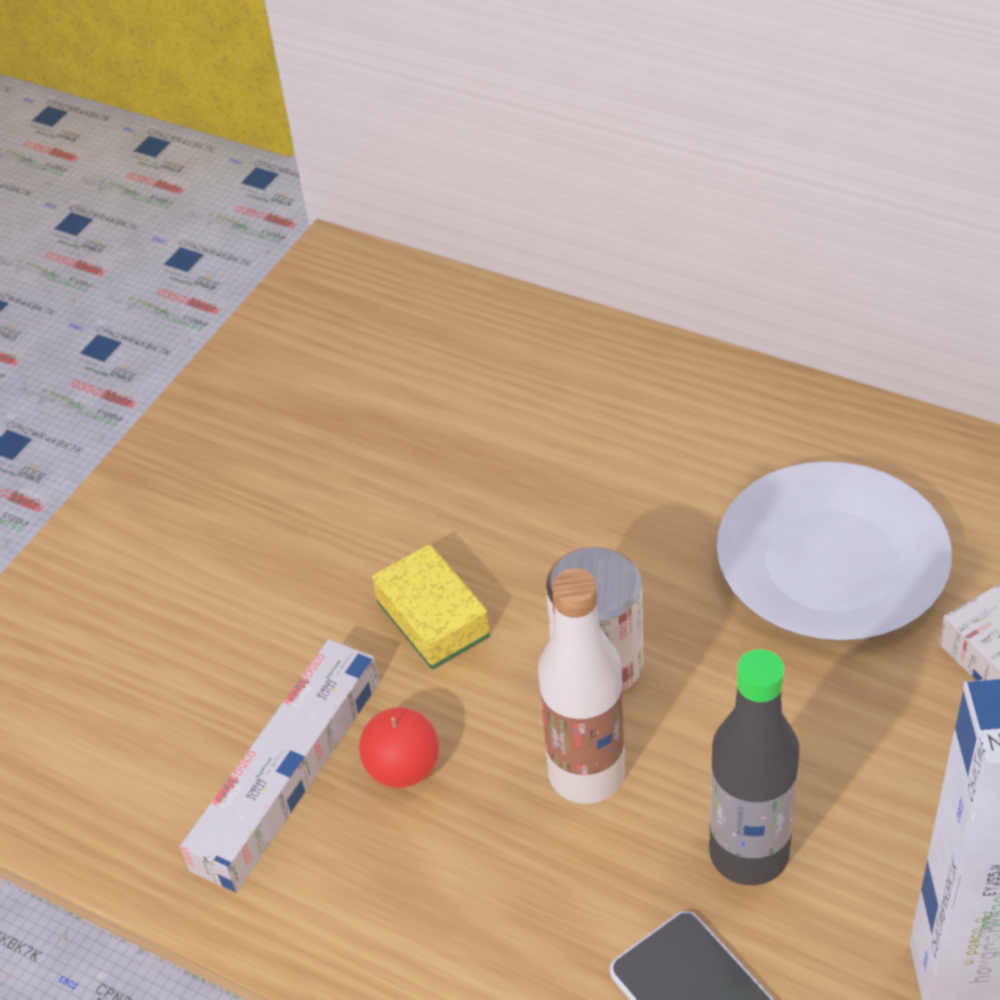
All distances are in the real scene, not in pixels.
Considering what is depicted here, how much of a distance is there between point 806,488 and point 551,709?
14.96 inches

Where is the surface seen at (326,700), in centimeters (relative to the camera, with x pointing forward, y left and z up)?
(139.8, 13.7, -15.8)

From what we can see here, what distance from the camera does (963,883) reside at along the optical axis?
1.09 m

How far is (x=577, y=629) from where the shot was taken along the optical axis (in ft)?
4.01

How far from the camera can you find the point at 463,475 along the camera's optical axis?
1.60m

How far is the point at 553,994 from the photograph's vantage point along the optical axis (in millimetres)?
1261

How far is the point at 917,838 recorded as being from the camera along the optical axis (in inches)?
52.03

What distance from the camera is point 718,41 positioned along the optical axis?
4.741 ft

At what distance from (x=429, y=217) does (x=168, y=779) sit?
64.9 cm

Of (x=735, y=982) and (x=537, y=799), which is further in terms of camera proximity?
(x=537, y=799)

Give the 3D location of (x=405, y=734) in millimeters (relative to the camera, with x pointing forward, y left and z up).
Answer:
(1349, 72, -178)

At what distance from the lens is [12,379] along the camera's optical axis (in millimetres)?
2793

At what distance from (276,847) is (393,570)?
255 mm

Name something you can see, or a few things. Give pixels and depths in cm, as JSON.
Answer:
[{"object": "box", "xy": [280, 766], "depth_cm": 136.0}]

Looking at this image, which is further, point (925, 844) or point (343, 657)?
point (343, 657)

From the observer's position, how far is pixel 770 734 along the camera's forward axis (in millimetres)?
1184

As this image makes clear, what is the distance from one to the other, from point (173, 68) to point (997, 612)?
2121 millimetres

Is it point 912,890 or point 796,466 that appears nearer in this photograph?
point 912,890
